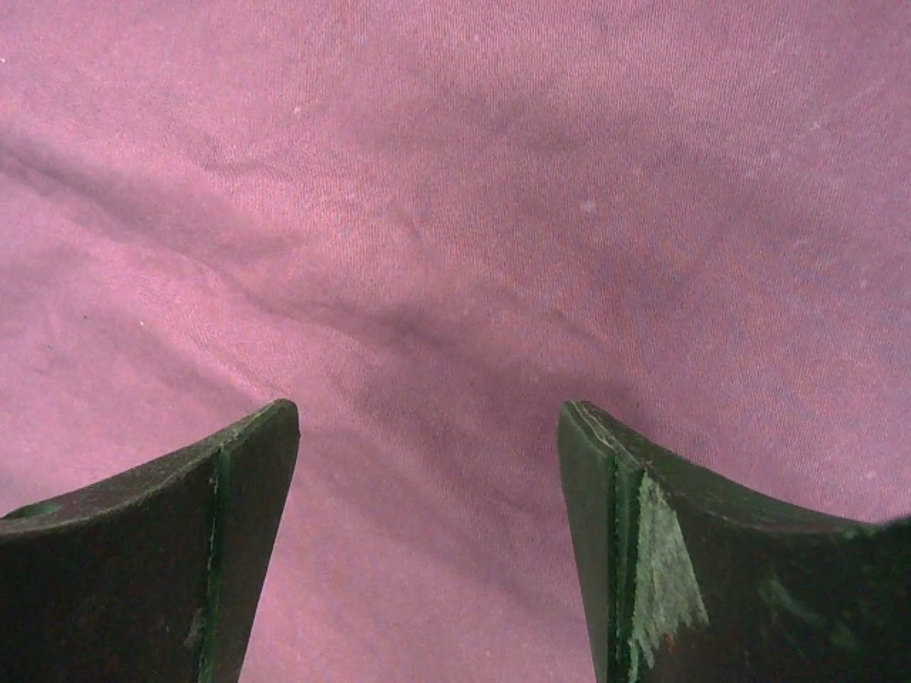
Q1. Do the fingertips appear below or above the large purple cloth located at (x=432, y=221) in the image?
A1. Below.

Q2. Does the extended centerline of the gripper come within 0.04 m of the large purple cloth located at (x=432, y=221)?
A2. Yes.

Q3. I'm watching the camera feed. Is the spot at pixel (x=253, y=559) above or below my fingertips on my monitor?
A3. Below.

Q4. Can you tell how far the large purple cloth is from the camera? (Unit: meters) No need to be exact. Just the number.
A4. 0.17

